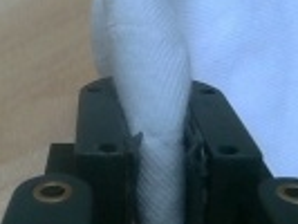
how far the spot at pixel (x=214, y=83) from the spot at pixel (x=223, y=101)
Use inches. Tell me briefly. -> Best guess: 1.1 inches.
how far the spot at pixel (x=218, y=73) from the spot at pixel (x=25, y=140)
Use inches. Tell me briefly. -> Best guess: 2.2 inches.
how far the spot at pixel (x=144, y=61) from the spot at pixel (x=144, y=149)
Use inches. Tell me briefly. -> Best guess: 0.8 inches.
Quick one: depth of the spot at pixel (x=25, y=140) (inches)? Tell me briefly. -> Close to 5.3 inches.
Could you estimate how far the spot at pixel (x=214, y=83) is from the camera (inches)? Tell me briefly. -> About 5.2 inches from the camera.
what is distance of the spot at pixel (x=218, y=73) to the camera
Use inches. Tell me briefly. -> 5.2 inches or so.
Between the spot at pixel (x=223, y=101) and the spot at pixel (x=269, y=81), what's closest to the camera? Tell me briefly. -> The spot at pixel (x=223, y=101), I think.
